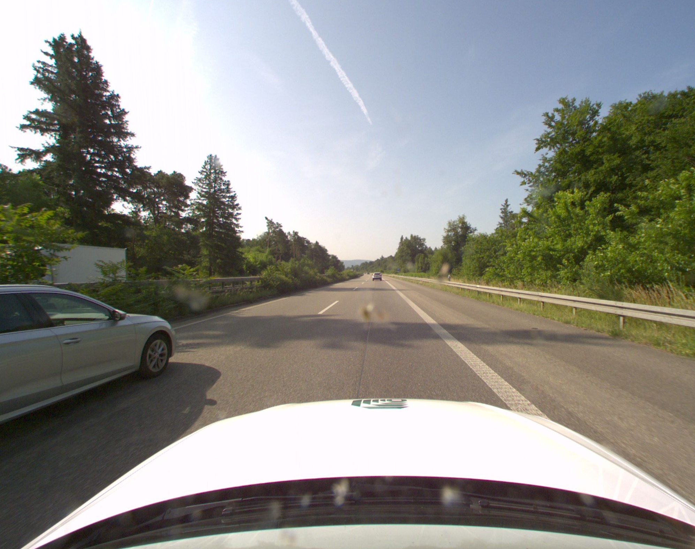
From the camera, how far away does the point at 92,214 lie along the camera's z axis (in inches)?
1615

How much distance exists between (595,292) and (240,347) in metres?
8.97

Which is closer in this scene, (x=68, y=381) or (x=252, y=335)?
(x=68, y=381)

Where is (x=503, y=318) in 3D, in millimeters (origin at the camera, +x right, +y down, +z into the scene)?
(4887, 1377, 10237)

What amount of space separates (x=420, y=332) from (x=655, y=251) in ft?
32.2

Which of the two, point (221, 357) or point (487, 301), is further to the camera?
point (487, 301)

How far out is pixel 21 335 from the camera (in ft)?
12.1

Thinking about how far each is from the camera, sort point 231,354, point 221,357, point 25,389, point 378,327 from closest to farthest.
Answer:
point 25,389, point 221,357, point 231,354, point 378,327

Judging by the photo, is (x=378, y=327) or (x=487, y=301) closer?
(x=378, y=327)

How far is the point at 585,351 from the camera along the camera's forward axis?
5.89 meters

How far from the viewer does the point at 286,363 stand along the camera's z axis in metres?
5.86

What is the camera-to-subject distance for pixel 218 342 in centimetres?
785

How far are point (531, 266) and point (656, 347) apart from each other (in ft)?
41.6

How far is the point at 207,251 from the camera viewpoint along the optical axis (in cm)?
7598

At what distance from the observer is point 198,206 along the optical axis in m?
71.0

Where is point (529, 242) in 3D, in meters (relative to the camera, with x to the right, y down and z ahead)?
(10.68, -1.81, 18.94)

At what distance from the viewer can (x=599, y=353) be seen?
573 centimetres

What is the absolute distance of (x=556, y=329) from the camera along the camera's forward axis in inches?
321

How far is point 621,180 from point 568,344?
2422cm

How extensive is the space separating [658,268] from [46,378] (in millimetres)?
14507

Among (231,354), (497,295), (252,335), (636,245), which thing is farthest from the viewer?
(497,295)

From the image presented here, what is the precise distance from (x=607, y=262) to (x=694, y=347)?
650 centimetres

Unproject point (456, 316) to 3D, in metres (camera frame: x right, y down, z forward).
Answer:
(3.67, 1.39, 11.10)
